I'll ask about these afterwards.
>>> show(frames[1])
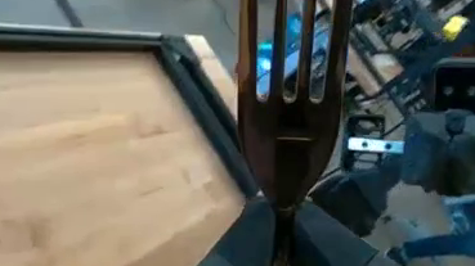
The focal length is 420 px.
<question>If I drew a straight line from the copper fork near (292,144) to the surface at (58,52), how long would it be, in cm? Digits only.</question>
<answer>50.5</answer>
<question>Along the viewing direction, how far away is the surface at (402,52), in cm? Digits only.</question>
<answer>289.2</answer>
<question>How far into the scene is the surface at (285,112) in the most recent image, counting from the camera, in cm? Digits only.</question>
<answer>9.3</answer>
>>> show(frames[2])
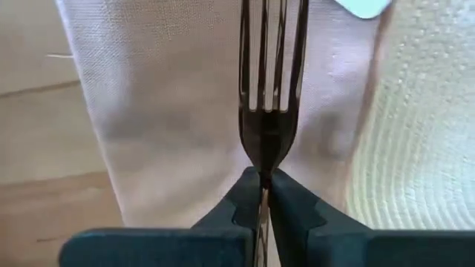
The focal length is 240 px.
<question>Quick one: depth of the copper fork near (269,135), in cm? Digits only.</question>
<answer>9.4</answer>
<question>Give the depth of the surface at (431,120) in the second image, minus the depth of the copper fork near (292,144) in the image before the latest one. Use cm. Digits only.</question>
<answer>3.6</answer>
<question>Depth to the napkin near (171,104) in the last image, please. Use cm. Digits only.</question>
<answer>11.5</answer>
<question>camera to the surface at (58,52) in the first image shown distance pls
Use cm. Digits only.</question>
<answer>52.7</answer>
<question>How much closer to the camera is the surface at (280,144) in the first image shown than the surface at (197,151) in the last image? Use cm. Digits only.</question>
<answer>3.5</answer>
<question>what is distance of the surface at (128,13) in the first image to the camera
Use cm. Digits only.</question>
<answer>225.7</answer>
